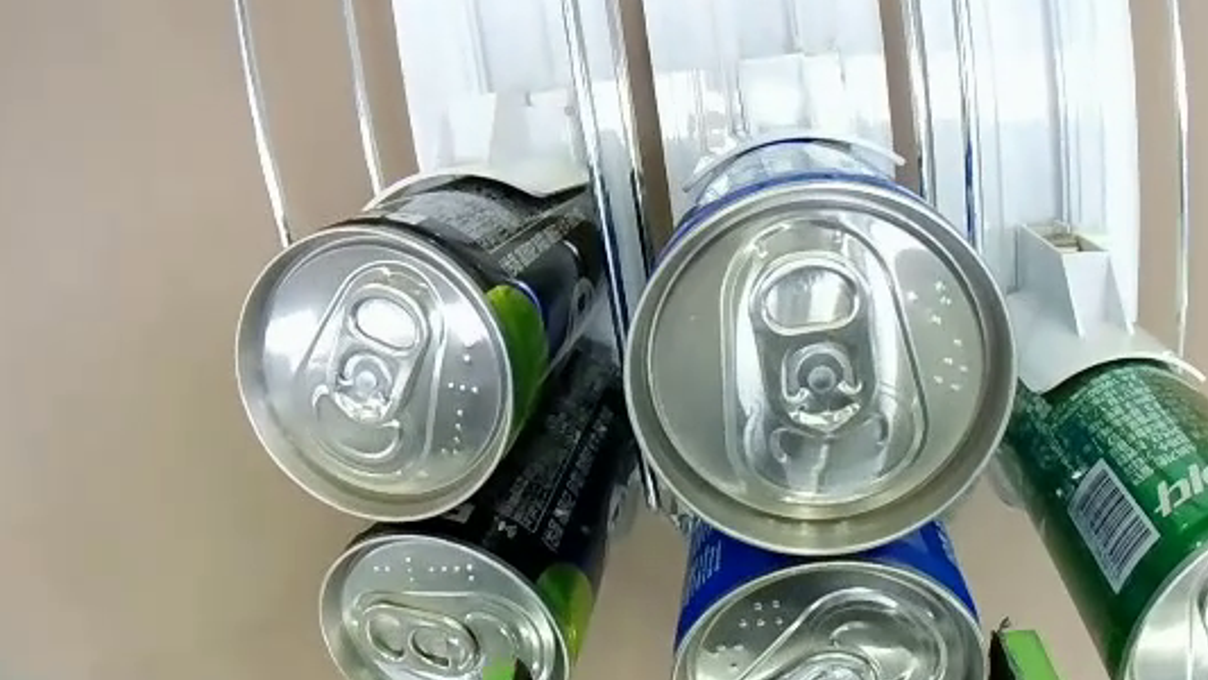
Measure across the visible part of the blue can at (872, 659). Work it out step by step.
Real span: about 4.9 cm
Edges: (676, 661), (984, 658)
Apparent span = sqrt((984 - 676)^2 + (661 - 658)^2) = 308 px
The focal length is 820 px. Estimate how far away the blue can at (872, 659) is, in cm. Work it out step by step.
Depth = focal length * real span / apparent span = 820 * 4.9 / 308 = 13.0 cm
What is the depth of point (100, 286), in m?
0.26
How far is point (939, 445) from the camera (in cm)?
10.7
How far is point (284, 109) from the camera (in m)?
0.23
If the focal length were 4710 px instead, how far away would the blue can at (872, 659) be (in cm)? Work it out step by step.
Depth = focal length * real span / apparent span = 4710 * 4.9 / 308 = 74.9 cm
